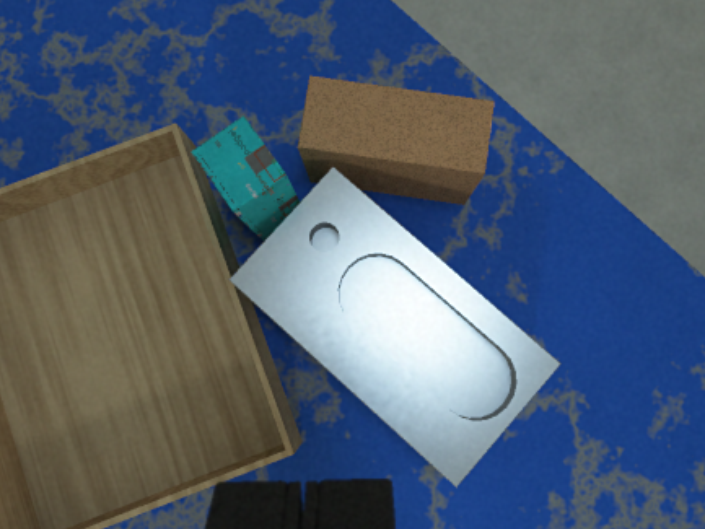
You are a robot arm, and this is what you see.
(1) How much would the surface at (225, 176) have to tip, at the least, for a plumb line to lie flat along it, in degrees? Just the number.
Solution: 90
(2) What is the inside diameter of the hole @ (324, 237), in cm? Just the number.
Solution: 1.7
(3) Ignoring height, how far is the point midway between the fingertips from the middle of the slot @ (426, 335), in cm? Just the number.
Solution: 5.3
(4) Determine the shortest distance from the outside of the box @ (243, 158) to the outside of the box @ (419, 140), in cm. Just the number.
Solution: 1.5
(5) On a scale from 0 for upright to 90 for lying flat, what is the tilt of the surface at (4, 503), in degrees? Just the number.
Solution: 0
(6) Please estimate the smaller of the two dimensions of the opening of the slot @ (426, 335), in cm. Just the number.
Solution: 4.3
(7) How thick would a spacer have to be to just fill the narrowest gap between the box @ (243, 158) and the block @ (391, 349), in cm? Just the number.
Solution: 0.5
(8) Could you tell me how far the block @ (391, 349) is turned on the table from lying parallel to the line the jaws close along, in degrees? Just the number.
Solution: 43
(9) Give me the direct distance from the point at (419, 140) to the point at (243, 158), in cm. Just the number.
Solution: 9.6
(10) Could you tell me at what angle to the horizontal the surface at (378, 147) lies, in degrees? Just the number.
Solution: 1
